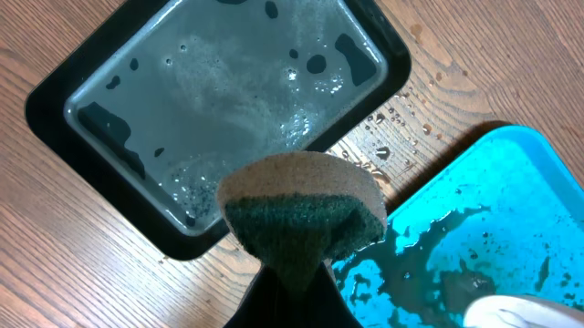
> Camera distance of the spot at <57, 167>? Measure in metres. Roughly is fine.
Somewhere near 0.27 m.
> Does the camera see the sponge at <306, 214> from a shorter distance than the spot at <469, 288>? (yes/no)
yes
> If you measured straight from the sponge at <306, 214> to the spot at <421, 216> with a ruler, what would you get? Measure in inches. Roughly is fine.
Looks like 11 in.
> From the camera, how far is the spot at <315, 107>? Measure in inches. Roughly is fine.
It's roughly 11 in from the lens.
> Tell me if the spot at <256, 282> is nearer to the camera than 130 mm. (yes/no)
yes
